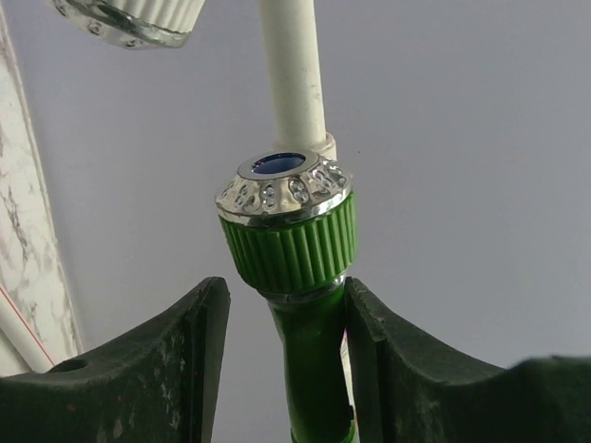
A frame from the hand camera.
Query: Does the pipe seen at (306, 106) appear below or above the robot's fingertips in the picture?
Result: Above.
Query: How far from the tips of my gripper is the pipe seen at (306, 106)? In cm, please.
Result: 8.7 cm.
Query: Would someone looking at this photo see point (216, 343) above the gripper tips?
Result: No.
